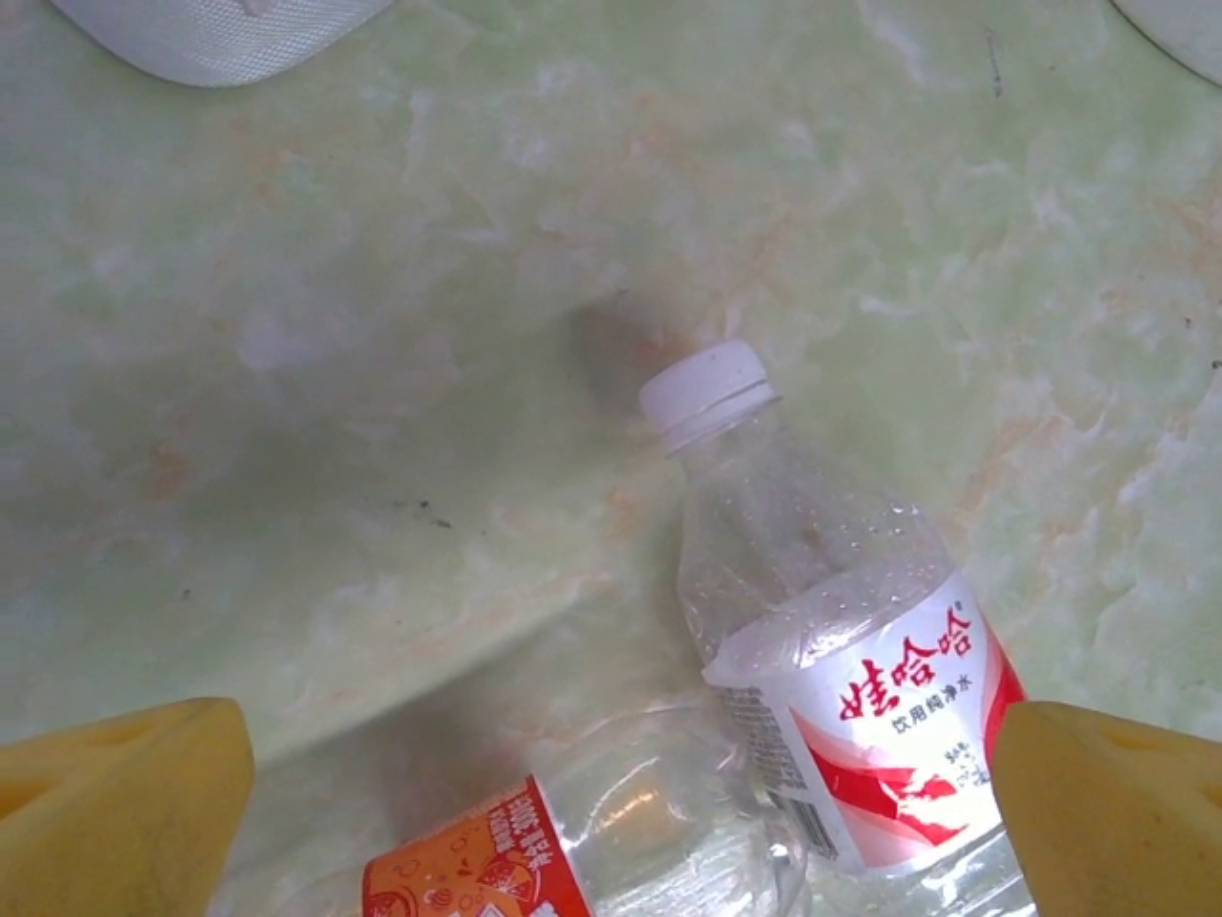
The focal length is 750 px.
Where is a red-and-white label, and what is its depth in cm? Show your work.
Position in the image: (875, 736)
Edges: (773, 792), (1009, 663)
Size in pixels = sqrt((1009 - 773)^2 + (792 - 663)^2) = 269 px
Physical size: about 6.1 cm
Depth = focal length * physical size / size in pixels = 750 * 6.1 / 269 = 17.0 cm
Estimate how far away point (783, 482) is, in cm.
17.7
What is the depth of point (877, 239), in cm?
24.6
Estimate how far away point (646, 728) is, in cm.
20.8
